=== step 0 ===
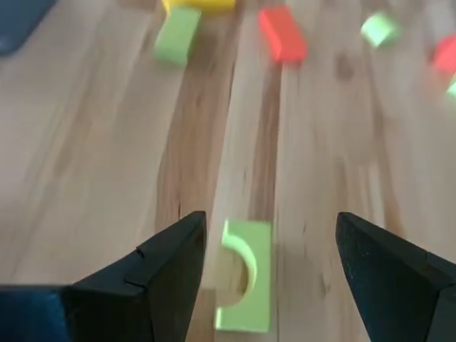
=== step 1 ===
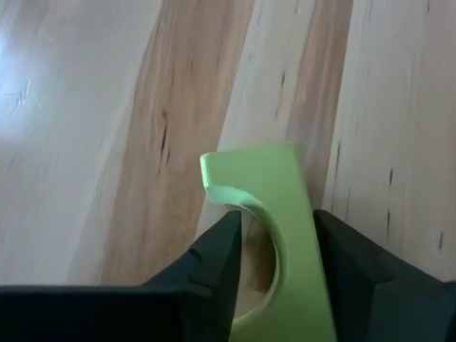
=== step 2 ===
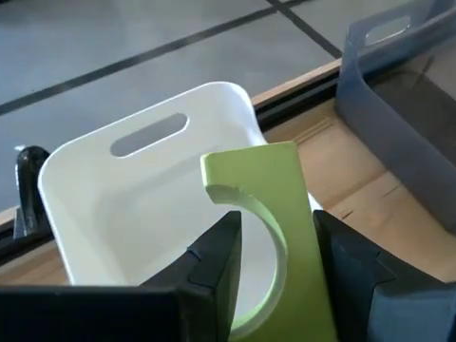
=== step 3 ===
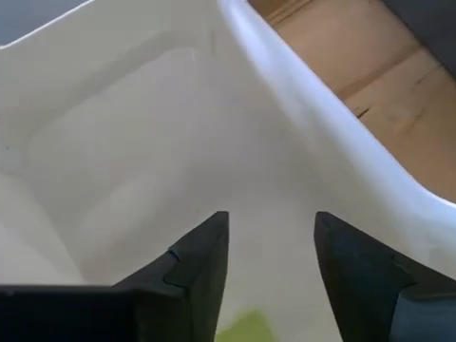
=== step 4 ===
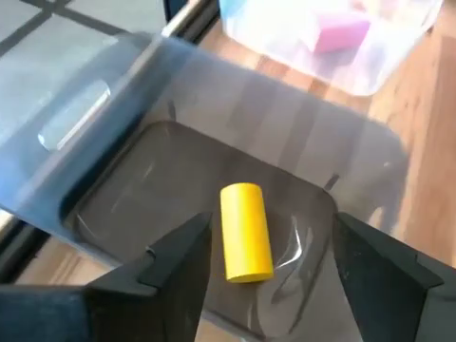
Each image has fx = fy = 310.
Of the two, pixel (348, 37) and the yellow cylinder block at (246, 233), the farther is pixel (348, 37).
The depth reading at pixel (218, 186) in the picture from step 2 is 9.0 cm.
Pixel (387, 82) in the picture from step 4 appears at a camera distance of 30.1 cm.
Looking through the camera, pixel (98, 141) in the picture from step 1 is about 13.0 cm away.
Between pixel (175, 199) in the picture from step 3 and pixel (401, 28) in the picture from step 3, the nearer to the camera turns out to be pixel (175, 199) in the picture from step 3.
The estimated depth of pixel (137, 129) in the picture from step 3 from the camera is 17.0 cm.
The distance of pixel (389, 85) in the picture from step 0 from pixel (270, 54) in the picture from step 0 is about 12.2 cm.
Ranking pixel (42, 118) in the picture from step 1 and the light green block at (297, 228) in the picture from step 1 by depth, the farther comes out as pixel (42, 118) in the picture from step 1.
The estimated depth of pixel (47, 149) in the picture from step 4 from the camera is 18.8 cm.
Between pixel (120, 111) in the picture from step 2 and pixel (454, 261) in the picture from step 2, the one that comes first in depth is pixel (454, 261) in the picture from step 2.
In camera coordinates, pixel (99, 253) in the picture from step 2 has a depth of 22.8 cm.
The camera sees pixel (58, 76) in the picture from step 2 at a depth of 164.6 cm.
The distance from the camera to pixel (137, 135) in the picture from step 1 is 12.8 cm.
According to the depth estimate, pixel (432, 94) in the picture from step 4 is 29.4 cm from the camera.
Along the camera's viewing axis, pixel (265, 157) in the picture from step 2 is 9.2 cm out.
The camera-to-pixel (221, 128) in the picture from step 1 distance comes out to 12.4 cm.
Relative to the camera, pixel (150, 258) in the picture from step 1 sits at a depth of 11.4 cm.
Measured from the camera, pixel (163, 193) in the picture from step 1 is 12.0 cm away.
